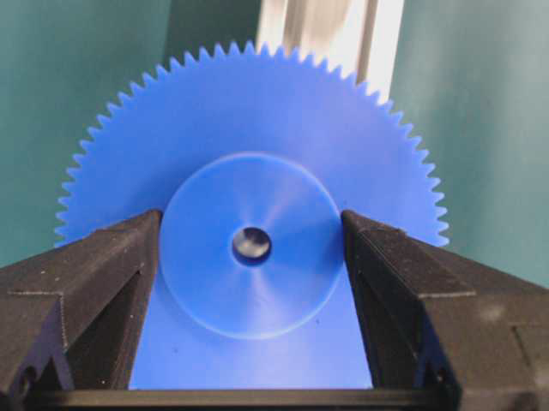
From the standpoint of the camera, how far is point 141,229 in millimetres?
134

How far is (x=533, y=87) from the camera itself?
0.788 feet

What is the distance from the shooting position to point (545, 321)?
87mm

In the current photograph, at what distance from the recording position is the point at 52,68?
9.71 inches

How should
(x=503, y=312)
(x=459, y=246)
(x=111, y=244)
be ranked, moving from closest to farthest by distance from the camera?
(x=503, y=312), (x=111, y=244), (x=459, y=246)

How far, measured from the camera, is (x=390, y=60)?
0.733 ft

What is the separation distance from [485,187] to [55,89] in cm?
19.8

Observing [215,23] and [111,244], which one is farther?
[215,23]

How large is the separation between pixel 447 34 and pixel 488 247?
96 millimetres

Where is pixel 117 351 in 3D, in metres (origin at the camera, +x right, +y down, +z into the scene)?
(-0.033, 0.033, 0.122)

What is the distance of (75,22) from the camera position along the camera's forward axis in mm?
248

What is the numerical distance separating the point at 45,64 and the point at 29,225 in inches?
2.88

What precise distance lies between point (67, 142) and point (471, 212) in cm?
18.3

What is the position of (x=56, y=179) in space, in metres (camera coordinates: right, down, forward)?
(-0.093, -0.010, 0.244)

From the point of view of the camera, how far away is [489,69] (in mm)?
240

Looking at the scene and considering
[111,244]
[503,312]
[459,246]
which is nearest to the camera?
[503,312]

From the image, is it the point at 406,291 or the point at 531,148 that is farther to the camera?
the point at 531,148

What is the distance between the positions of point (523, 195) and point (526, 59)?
6.0 centimetres

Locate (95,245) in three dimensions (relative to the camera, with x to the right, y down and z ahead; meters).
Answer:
(-0.037, 0.009, 0.119)

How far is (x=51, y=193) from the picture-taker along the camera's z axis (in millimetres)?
243

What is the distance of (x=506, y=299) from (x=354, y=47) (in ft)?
0.50

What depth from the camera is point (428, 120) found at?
0.24 meters

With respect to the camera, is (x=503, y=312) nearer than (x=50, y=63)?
Yes
